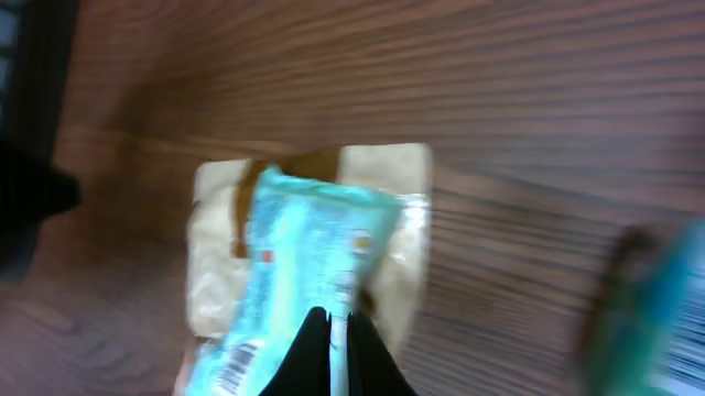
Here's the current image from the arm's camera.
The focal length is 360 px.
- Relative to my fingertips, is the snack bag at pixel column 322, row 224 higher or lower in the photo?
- In the photo, the snack bag at pixel column 322, row 224 appears higher than the fingertips.
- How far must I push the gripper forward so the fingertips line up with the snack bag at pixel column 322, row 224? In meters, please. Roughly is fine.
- Around 0.06 meters.
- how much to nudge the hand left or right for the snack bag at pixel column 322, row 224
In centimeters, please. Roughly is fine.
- Left by 1 centimeter.
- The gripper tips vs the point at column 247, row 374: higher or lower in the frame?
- In the frame, the gripper tips appear higher than the point at column 247, row 374.
